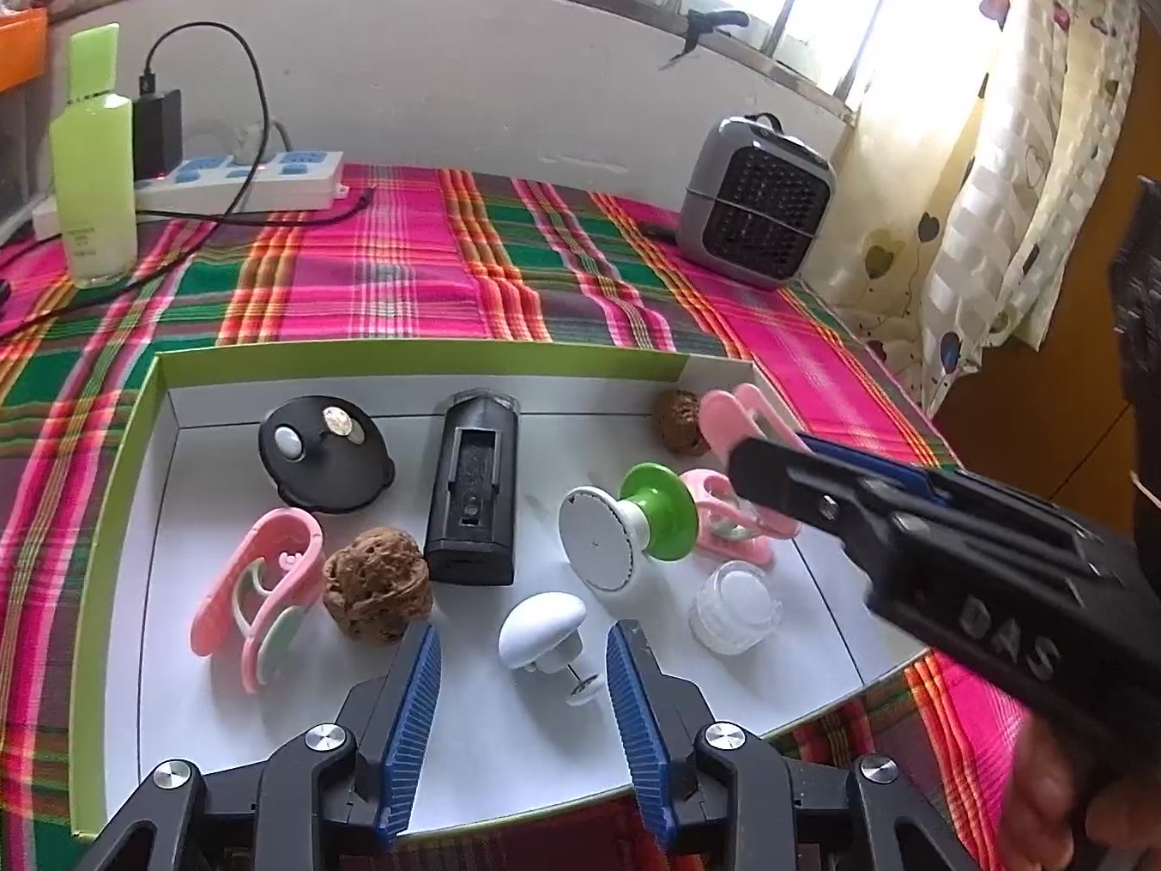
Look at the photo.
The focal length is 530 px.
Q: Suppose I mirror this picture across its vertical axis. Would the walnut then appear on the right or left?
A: Right.
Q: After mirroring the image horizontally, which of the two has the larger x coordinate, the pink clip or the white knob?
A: The pink clip.
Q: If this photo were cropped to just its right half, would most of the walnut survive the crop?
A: No.
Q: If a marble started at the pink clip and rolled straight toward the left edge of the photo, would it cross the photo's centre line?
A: No.
